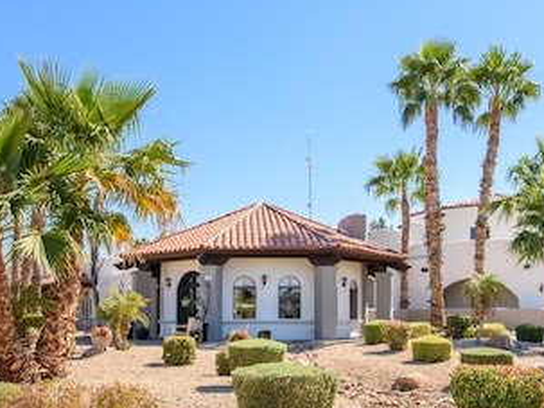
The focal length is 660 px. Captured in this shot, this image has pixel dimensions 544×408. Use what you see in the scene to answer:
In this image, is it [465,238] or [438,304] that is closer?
[438,304]

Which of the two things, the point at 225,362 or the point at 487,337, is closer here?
the point at 225,362

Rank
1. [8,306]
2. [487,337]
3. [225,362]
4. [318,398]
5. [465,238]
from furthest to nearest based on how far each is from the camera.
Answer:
1. [465,238]
2. [487,337]
3. [225,362]
4. [8,306]
5. [318,398]

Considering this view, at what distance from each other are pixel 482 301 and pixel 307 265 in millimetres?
6461

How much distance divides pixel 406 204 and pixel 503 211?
11.4 m

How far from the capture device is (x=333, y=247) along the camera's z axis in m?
23.5

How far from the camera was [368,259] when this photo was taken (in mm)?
26093

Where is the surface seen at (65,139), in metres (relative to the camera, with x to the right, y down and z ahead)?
(-3.86, -1.21, 12.44)

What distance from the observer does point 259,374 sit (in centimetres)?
784

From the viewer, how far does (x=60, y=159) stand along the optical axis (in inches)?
452

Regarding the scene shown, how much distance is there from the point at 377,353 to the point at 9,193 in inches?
484

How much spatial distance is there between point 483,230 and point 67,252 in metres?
20.0

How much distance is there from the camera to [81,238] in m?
12.2

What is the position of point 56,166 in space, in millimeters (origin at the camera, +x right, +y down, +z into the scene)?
(-3664, -637, 11309)

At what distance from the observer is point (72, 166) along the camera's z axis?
11.3 metres

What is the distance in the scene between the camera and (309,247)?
77.2 ft

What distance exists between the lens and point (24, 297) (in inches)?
497

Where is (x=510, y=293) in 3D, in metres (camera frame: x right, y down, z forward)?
(14.53, 5.48, 40.23)

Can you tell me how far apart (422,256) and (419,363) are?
23.1m

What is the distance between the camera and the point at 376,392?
13123 mm

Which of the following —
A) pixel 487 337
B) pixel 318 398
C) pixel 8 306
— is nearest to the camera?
pixel 318 398

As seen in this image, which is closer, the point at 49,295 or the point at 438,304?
the point at 49,295

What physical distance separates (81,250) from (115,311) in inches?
339
